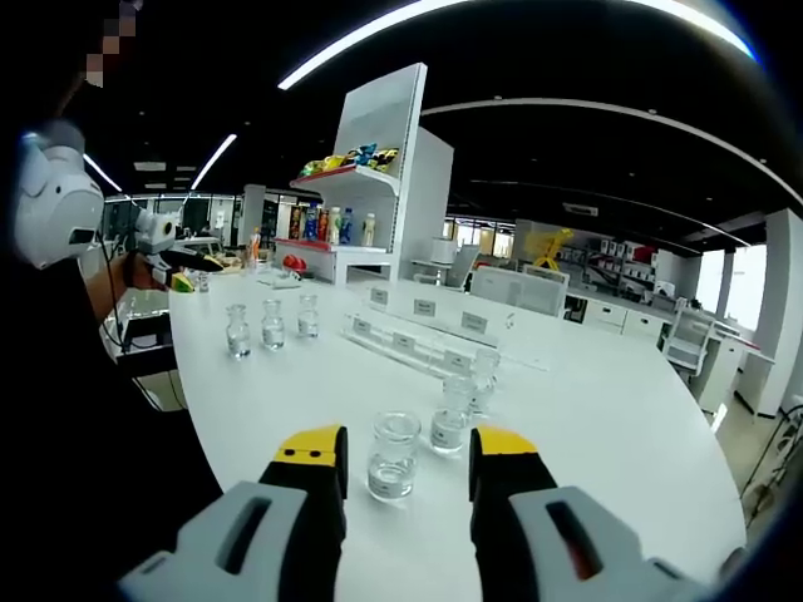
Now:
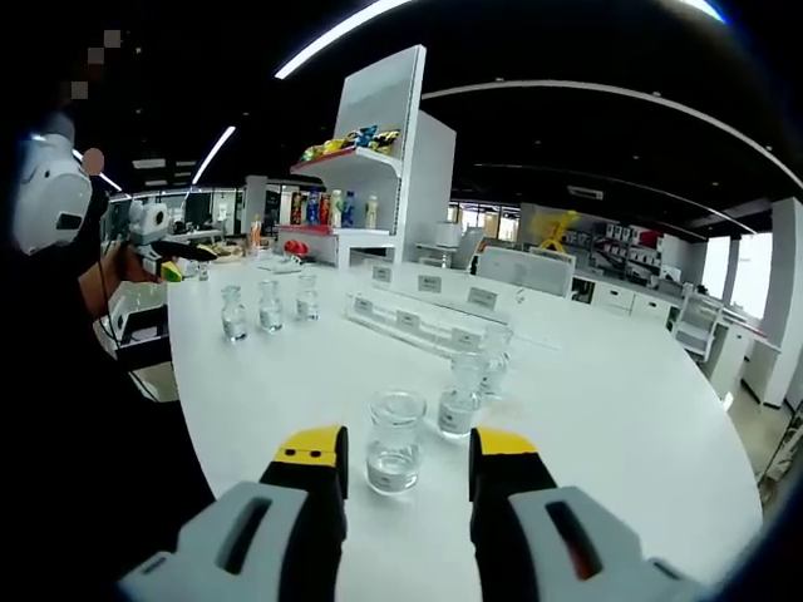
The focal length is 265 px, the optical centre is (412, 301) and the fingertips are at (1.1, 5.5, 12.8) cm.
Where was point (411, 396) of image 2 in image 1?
[408, 416]
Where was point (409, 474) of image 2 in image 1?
[405, 483]
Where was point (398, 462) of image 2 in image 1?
[395, 472]
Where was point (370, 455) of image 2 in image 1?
[371, 466]
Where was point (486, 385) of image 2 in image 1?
[474, 405]
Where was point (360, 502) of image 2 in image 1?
[361, 507]
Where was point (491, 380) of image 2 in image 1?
[479, 400]
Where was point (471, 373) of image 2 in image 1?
[460, 396]
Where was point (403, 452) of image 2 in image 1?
[399, 464]
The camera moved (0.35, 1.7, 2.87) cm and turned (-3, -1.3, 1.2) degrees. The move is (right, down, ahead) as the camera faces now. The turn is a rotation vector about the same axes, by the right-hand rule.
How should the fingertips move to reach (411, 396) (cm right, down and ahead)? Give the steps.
In image 1: (408, 416)
Lens distortion: small
With the camera's turn undone = (408, 416) rotated by (3, 1.3, -1.2) degrees = (416, 400)
Parallax in x = 416 − 411 = 5 px, too small to triangulate
Depth ≈ 17.8 cm
Right of the camera ≈ -0.1 cm
Down from the camera ≈ 6.7 cm
From the fingertips = (right, down, depth) − fingertips = (-0.1, 6.7, 17.8) − (1.1, 5.5, 12.8) = (-1.2, 1.2, 5.0) cm
Is that point where the fingertips would close? no
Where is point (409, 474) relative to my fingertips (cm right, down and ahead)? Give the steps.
In image 1: (405, 483)
Lens distortion: too large to triangulate
Depth ≈ 17.4 cm
Right of the camera ≈ -0.2 cm
Down from the camera ≈ 13.5 cm
From the fingertips = (right, down, depth) − fingertips = (-0.2, 13.5, 17.4) − (1.1, 5.5, 12.8) = (-1.3, 8.0, 4.6) cm
Is that point where the fingertips would close? no
